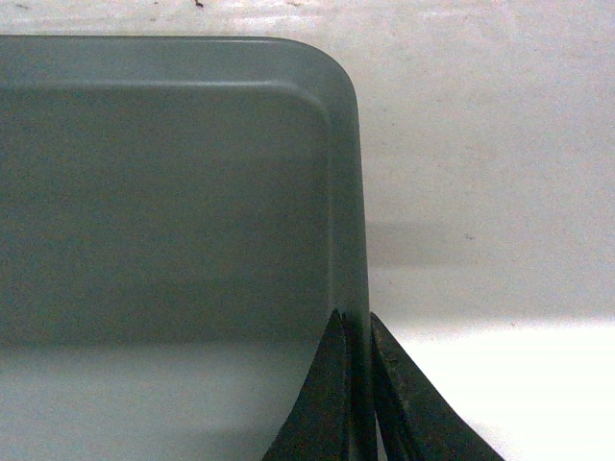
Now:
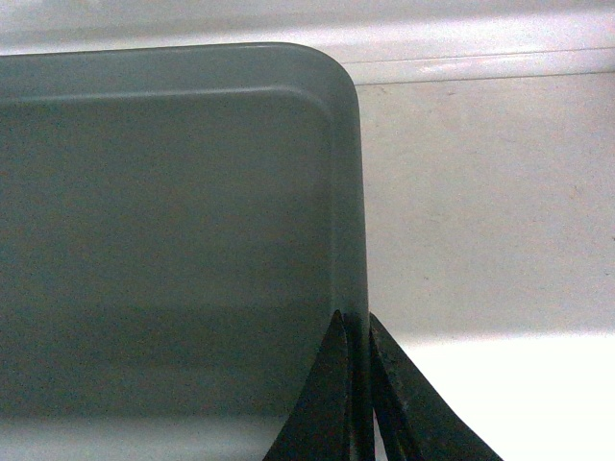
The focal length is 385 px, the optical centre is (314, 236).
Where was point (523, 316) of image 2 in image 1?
[600, 286]
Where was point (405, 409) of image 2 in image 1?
on the gripper
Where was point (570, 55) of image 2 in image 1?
out of view
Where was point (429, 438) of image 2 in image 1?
on the gripper
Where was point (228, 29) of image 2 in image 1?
out of view
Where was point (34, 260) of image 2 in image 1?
out of view
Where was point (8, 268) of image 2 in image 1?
out of view
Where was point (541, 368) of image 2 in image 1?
out of view
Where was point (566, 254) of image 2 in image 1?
out of view
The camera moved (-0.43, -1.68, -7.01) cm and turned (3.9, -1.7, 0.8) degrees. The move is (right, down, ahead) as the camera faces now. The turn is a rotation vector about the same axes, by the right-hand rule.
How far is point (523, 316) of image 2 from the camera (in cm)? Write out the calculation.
Match in image 1: (600, 286)
Lens distortion: small
Without the rotation = (600, 286) rotated by (-3.9, 1.7, -0.8) degrees = (622, 310)
Disparity in x = 622 - 523 = 99 px
Pixels from centre = 622 - 314 = 308 px
Depth = (focal length * move right - pixels from centre * move ahead) / disparity = (385 * (-0.43) - 308 * (-7.01)) / 99 = (-165.55 - (-2159.08)) / 99 = 1993.53 / 99 = 20.1 cm
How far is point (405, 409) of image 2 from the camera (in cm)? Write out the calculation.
Match in image 1: it moves with the camera, so can't triangulate
Estimated depth ~ 6.8 cm
